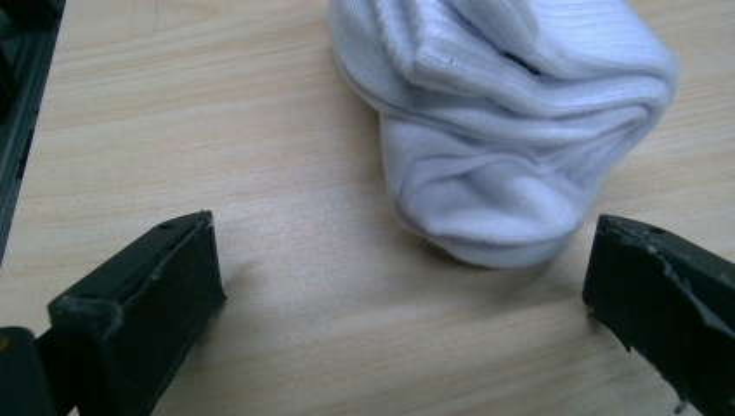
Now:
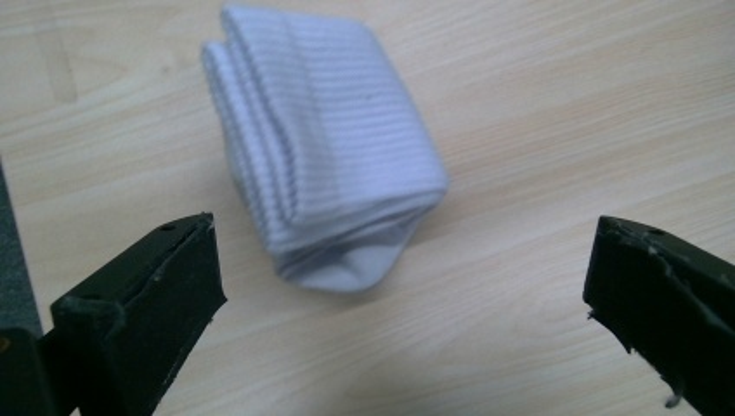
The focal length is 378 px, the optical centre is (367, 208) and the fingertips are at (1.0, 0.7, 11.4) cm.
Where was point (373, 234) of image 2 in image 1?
[562, 148]
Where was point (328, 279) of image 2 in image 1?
[478, 224]
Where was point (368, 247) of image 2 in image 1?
[547, 178]
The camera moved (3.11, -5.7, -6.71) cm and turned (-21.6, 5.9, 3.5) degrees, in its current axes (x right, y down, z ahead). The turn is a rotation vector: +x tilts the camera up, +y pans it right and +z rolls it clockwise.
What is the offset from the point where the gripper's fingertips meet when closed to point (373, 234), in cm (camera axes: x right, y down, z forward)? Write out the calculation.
Match in image 1: (562, 148)
Lens distortion: small
Without the rotation = (562, 148) rotated by (21.6, -5.9, -3.5) degrees = (530, -21)
Shift in y = -21 − 234 = -255 px
Pixels from centre = -21 − 208 = -229 px
Depth = (focal length × move down − pixels from centre × move ahead) / shift = (378 × (-5.7) − (-229) × (-6.71)) / (-255) = (-2154.6 − 1536.59) / (-255) = -3691.19 / (-255) = 14.5 cm
Right of the camera = (x − centre x) × depth / focal length = (373 − 367) × 14.5 / 378 = 0.2 cm
Down from the camera = (y − centre y) × depth / focal length = (234 − 208) × 14.5 / 378 = 1.0 cm
From the fingertips = (right, down, depth) − fingertips = (0.2, 1.0, 14.5) − (1.0, 0.7, 11.4) = (-0.8, 0.3, 3.1) cm
Between the fingers? no
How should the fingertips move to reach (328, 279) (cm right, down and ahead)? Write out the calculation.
Match in image 1: (478, 224)
Lens distortion: small
Without the rotation = (478, 224) rotated by (21.6, -5.9, -3.5) degrees = (438, 72)
Shift in y = 72 − 279 = -207 px
Pixels from centre = 72 − 208 = -136 px
Depth = (focal length × move down − pixels from centre × move ahead) / shift = (378 × (-5.7) − (-136) × (-6.71)) / (-207) = (-2154.6 − 912.56) / (-207) = -3067.16 / (-207) = 14.8 cm
Right of the camera = (x − centre x) × depth / focal length = (328 − 367) × 14.8 / 378 = -1.5 cm
Down from the camera = (y − centre y) × depth / focal length = (279 − 208) × 14.8 / 378 = 2.8 cm
From the fingertips = (right, down, depth) − fingertips = (-1.5, 2.8, 14.8) − (1.0, 0.7, 11.4) = (-2.5, 2.1, 3.4) cm
Between the fingers? no
